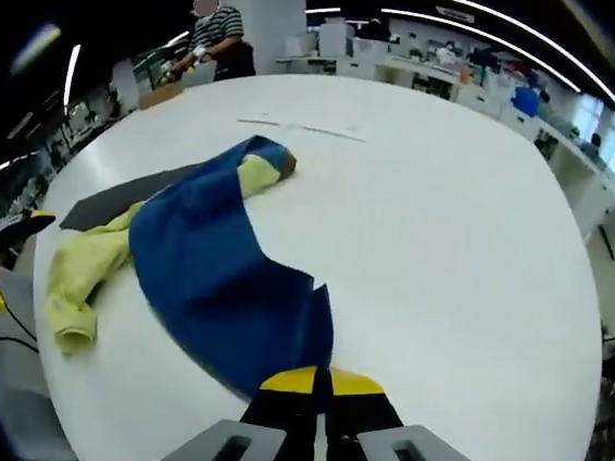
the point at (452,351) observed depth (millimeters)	125
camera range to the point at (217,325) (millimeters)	137
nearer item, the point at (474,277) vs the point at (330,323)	point at (330,323)
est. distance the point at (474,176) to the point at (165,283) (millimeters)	411
